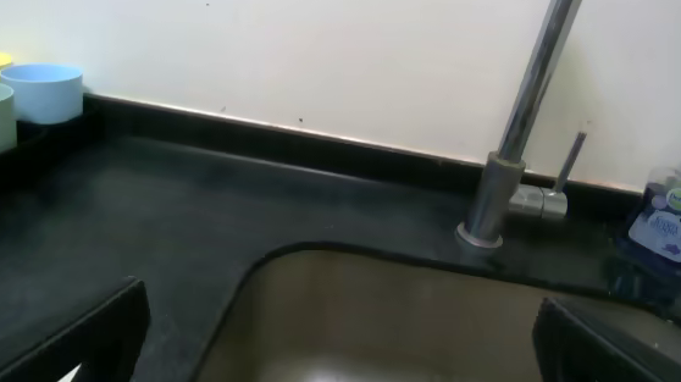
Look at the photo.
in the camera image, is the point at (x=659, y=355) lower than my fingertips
yes
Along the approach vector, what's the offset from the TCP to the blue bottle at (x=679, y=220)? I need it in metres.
0.256 metres
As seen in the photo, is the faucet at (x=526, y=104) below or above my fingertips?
above
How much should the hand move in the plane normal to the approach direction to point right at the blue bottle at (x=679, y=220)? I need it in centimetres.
right 32.8 centimetres and down 15.3 centimetres
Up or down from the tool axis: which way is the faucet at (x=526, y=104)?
down
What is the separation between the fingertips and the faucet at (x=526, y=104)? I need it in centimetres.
32.3 centimetres
